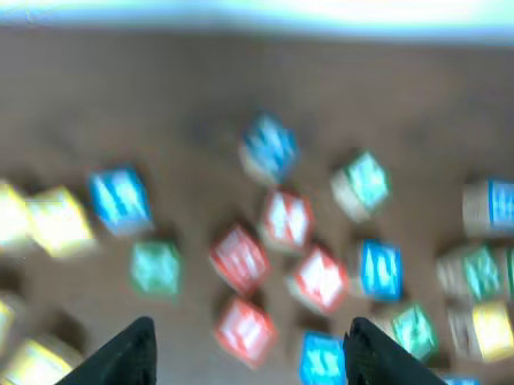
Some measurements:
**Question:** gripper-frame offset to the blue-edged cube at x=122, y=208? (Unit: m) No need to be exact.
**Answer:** Move the gripper 0.08 meters left, 0.04 meters down and 0.15 meters forward.

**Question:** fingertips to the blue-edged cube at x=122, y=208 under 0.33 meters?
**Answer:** yes

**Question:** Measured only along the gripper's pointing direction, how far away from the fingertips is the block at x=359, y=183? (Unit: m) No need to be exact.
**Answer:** Estimated 0.19 meters.

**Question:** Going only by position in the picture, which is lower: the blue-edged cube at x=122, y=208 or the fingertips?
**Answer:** The fingertips are lower in the picture.

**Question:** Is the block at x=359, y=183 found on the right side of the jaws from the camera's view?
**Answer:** yes

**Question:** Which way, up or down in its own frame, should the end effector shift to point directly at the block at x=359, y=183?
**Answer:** In the tool frame, the vertical direction toward the block at x=359, y=183 is down.

